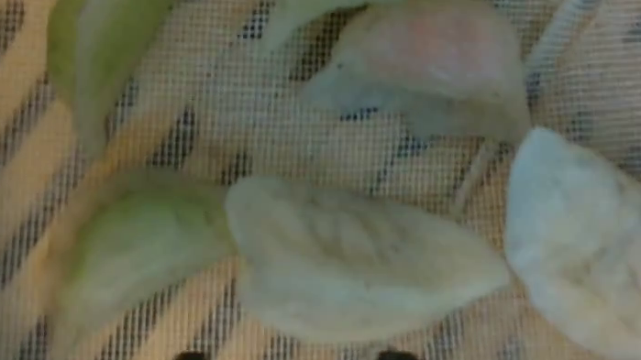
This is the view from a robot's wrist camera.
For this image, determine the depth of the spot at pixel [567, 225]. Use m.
0.160 meters

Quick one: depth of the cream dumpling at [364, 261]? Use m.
0.156 meters

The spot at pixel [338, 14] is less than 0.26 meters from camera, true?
yes

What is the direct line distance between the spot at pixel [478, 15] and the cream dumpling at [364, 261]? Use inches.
2.0 inches

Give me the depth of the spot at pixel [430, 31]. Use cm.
15.9 centimeters

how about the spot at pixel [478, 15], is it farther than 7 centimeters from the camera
yes

